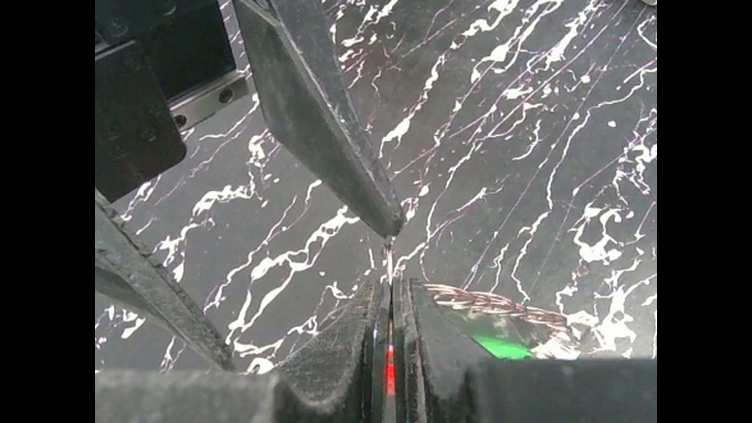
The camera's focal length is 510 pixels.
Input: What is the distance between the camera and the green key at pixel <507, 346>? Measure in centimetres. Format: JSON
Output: {"value_cm": 31}
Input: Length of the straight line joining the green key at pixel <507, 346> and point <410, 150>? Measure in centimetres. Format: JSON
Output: {"value_cm": 18}
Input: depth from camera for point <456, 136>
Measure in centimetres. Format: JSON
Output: {"value_cm": 41}
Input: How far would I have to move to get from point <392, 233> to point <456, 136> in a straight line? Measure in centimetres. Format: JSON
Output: {"value_cm": 26}
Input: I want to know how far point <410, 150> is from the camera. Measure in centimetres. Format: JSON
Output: {"value_cm": 42}
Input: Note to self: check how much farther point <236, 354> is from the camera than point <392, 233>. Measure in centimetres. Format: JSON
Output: {"value_cm": 22}
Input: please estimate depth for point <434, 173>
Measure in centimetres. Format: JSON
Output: {"value_cm": 40}
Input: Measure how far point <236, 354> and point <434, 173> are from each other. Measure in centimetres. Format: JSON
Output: {"value_cm": 21}
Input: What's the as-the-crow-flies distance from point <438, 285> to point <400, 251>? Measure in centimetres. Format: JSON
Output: {"value_cm": 4}
